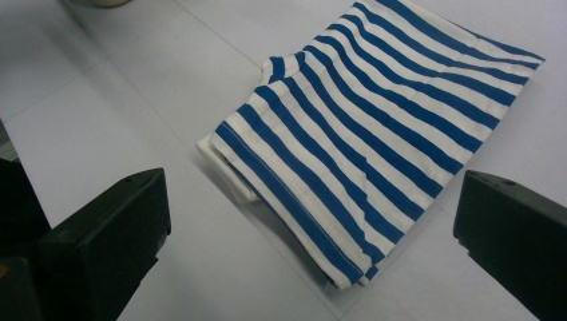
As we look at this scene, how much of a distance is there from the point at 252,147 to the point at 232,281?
8.2 centimetres

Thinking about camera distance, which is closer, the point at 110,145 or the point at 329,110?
the point at 329,110

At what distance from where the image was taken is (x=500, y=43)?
213 millimetres

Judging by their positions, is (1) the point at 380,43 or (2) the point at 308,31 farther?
(2) the point at 308,31

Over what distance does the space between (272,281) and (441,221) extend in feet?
0.361

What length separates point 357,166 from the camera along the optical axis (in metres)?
0.184

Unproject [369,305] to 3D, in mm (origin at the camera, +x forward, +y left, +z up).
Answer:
(162, -49, -81)

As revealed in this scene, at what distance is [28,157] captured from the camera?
236 millimetres

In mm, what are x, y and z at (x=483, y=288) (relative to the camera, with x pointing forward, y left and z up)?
(159, -111, -71)

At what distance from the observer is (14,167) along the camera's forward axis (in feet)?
0.819

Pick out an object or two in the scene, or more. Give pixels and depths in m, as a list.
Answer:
- folded cloth (375, 146): 0.190 m

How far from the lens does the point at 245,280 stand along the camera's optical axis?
0.175 metres

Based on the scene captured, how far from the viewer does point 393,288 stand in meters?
0.164

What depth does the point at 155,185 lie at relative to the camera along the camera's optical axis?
0.084m

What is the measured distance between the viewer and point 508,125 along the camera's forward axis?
0.202m

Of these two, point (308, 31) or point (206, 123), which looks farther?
point (308, 31)

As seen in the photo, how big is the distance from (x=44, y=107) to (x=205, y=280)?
22.2 centimetres

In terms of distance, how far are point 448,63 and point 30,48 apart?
39.8cm
